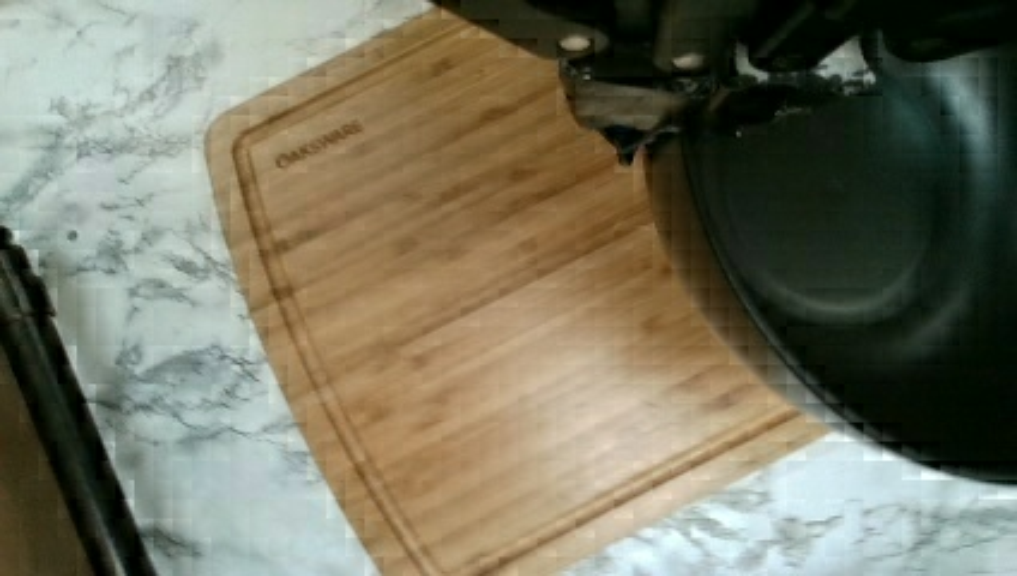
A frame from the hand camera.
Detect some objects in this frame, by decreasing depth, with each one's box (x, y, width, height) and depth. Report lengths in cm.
- wooden cutting board: [209, 12, 611, 564], 38.7 cm
- wooden cutting board: [0, 350, 94, 226], 35.5 cm
- black bar: [0, 228, 156, 348], 31.9 cm

